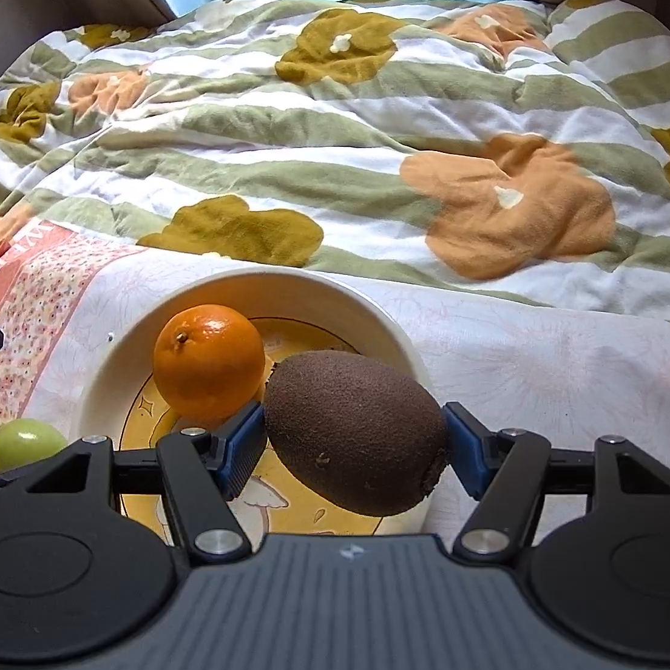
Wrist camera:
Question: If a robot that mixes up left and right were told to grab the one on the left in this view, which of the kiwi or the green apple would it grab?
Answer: the kiwi

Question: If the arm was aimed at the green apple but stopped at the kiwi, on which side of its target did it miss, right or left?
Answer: right

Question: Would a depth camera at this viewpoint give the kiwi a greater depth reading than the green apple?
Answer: no

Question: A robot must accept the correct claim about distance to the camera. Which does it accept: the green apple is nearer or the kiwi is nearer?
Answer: the kiwi is nearer

